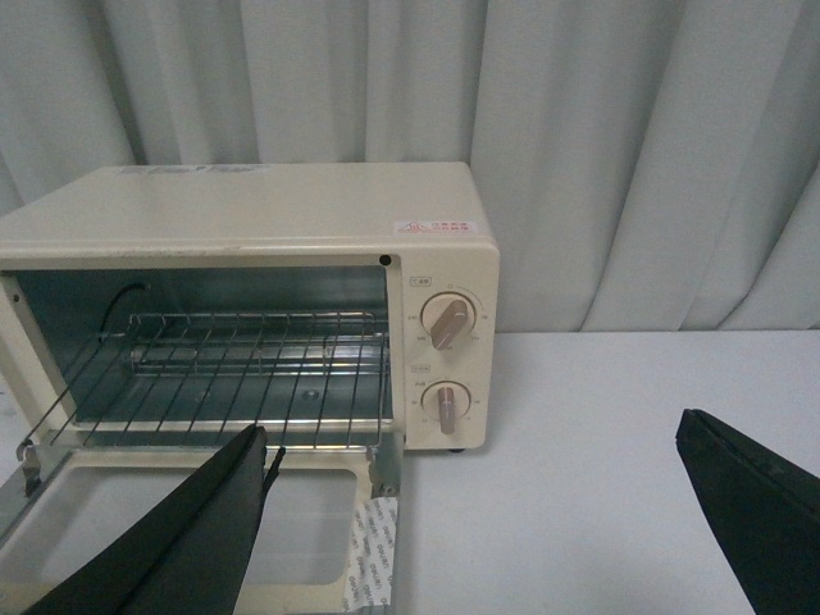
Question: what's the forward distance to the knobs seen at (445, 320) from the fingertips along the tool axis
(Unit: centimetres)
Answer: The knobs seen at (445, 320): 21 cm.

